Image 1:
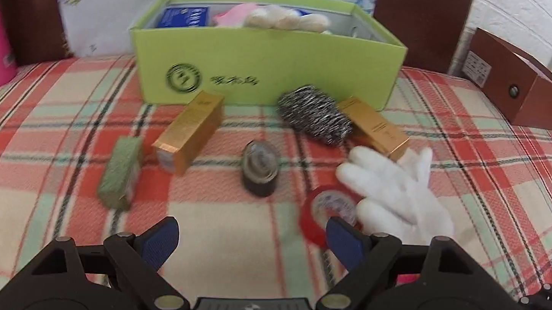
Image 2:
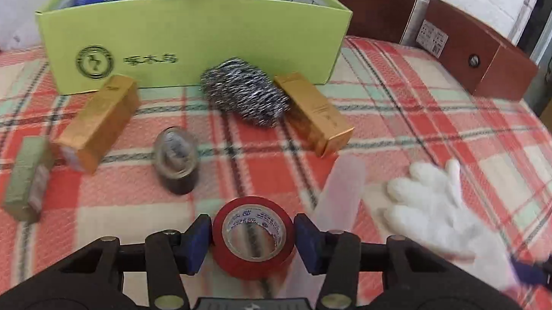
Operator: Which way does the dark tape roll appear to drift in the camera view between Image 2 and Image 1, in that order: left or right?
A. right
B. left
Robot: A. right
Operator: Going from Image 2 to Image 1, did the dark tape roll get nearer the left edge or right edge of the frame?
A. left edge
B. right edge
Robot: B. right edge
